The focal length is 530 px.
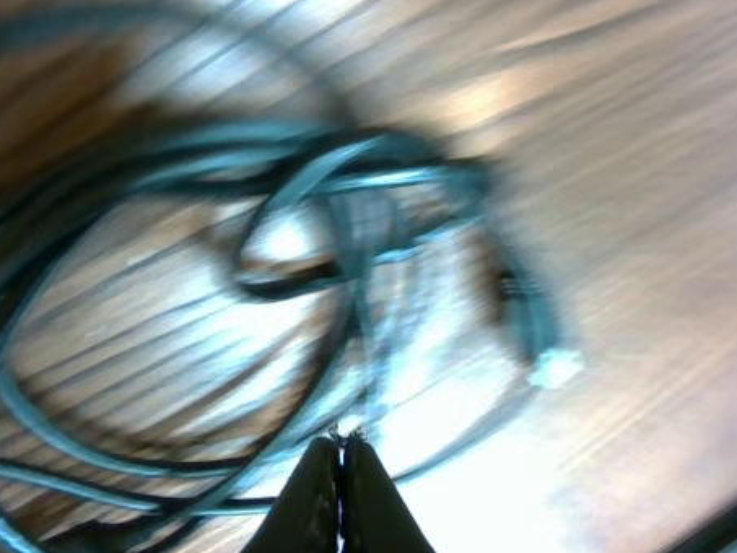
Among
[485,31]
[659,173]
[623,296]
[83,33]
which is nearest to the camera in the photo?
[83,33]

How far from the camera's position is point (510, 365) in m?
0.177

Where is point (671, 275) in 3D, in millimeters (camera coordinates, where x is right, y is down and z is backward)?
(107, 0, -191)

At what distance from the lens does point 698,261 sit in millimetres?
194

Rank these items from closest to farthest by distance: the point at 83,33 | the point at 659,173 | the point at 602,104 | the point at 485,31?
the point at 83,33, the point at 485,31, the point at 602,104, the point at 659,173

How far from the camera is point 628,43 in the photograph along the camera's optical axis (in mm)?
129

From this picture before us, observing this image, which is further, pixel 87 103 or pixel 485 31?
pixel 485 31

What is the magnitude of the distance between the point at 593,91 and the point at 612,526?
26.0 cm

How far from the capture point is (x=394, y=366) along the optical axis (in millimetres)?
153

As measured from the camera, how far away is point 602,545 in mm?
307

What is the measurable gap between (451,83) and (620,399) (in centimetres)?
16.8

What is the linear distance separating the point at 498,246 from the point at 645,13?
0.212ft

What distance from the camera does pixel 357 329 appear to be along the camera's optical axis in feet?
0.456

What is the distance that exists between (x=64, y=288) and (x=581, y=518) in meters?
0.268

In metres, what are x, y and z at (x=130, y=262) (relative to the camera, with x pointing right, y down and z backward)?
(-0.047, -0.003, -0.103)

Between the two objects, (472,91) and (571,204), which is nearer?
(472,91)

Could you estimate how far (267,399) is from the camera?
0.453 ft

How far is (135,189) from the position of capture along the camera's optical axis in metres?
0.096

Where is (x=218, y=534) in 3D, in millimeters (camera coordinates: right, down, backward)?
(-45, 78, -158)

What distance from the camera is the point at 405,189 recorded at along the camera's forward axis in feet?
0.404

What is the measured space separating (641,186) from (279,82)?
4.53 inches

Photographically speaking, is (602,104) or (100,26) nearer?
(100,26)

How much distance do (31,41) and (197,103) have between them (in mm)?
26
